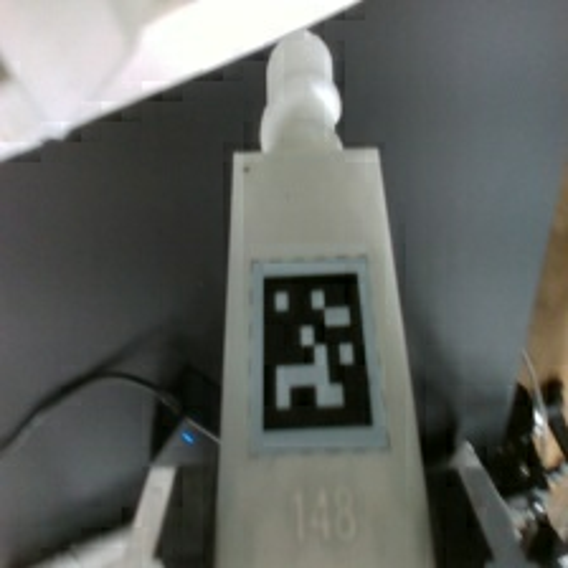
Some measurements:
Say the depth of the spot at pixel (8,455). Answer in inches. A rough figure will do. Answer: about 14 inches
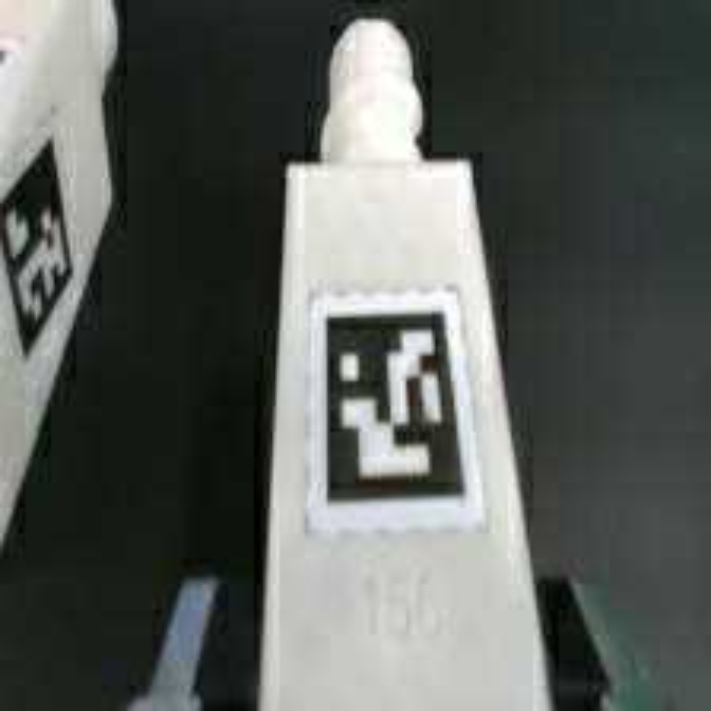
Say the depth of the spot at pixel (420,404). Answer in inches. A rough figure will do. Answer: about 3 inches
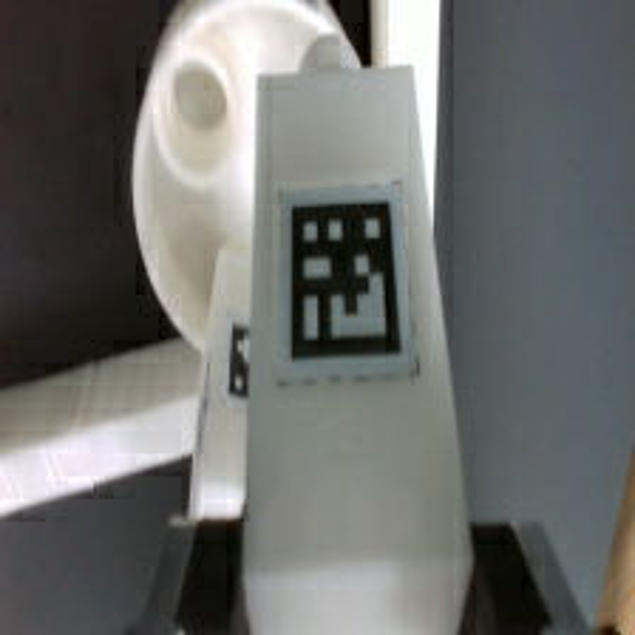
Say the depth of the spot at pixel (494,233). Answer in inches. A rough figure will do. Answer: about 10 inches
